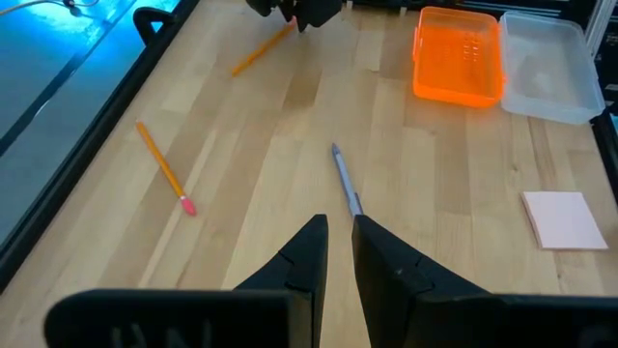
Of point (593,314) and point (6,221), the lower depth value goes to point (593,314).
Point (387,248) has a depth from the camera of 7.6 cm.
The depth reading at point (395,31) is 59.3 cm.
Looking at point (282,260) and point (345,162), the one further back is point (345,162).
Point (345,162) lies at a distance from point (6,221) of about 159.6 cm.
